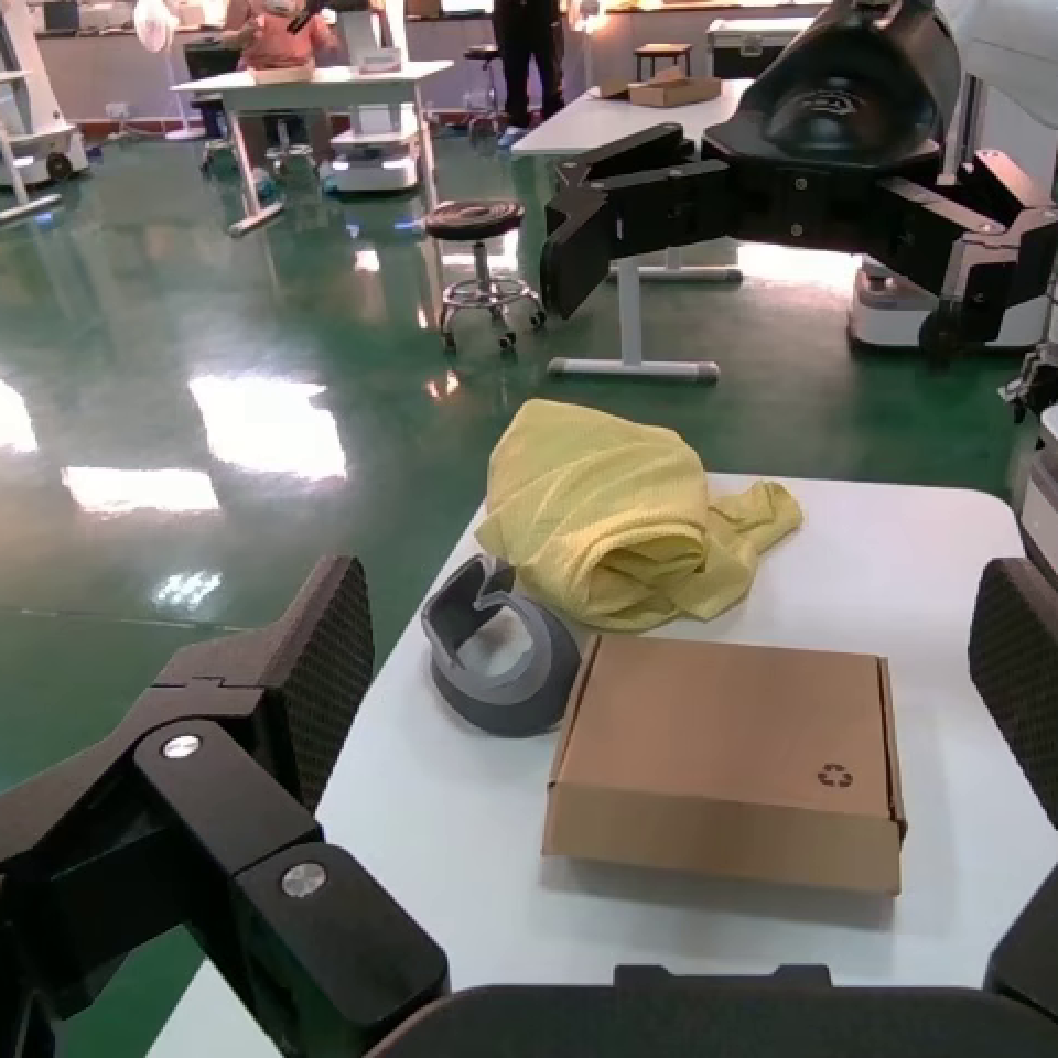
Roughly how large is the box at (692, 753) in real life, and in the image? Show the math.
Real size ≈ 23.4 cm
Edges: (561, 739), (898, 777)
Size in pixels = √((898 - 561)² + (777 - 739)²) = 339 px
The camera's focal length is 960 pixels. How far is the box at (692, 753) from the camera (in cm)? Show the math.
Distance = focal length × real size / size in pixels = 960 × 23.4 / 339 = 66.3 cm
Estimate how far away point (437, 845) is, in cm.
67.0
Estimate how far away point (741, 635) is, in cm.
87.0
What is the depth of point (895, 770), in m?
0.66
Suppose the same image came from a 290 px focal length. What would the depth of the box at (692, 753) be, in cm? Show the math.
Distance = focal length × real size / size in pixels = 290 × 23.4 / 339 = 20.0 cm
